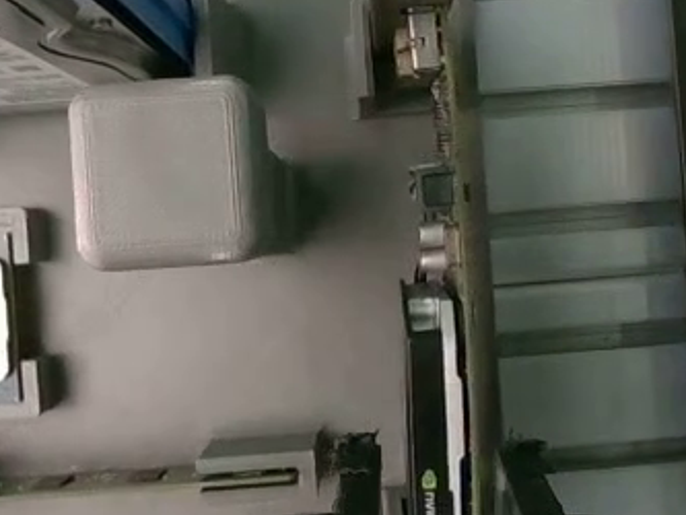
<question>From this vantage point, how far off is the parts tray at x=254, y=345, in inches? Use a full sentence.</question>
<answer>The z-distance from the camera to the parts tray at x=254, y=345 is 10.5 in.</answer>
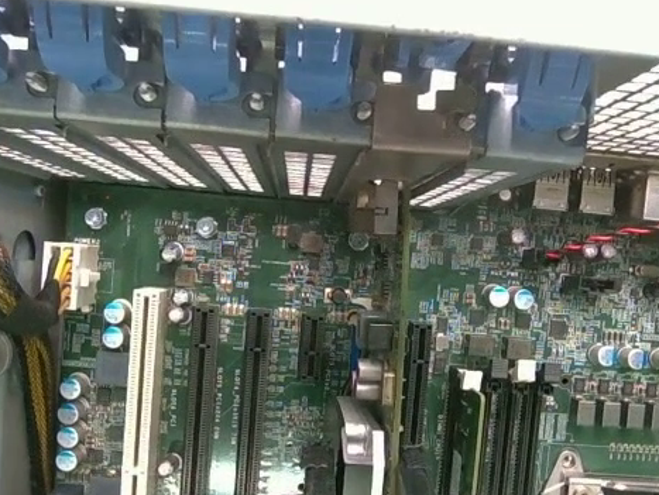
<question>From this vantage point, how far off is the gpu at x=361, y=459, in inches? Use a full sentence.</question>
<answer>The z-distance from the camera to the gpu at x=361, y=459 is 5.3 in.</answer>
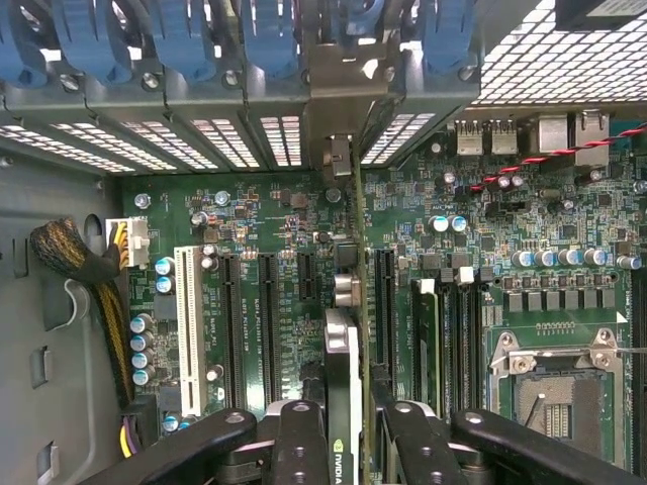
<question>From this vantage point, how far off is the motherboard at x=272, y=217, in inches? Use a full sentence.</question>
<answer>The z-distance from the camera to the motherboard at x=272, y=217 is 8.3 in.</answer>
